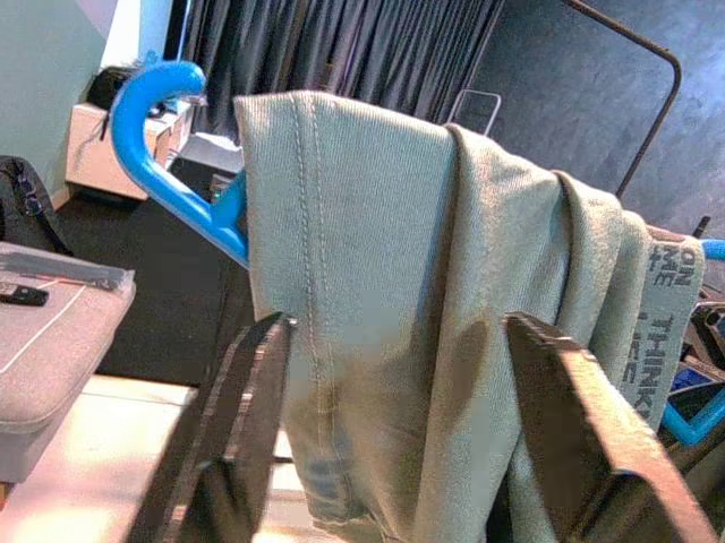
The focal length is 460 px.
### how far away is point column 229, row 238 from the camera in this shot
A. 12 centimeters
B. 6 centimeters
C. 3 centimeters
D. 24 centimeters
A

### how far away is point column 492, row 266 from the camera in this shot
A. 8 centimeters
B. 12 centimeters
B

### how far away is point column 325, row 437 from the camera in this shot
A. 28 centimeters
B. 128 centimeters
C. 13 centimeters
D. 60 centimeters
C

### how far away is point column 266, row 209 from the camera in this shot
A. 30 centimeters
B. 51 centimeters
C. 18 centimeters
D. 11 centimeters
D

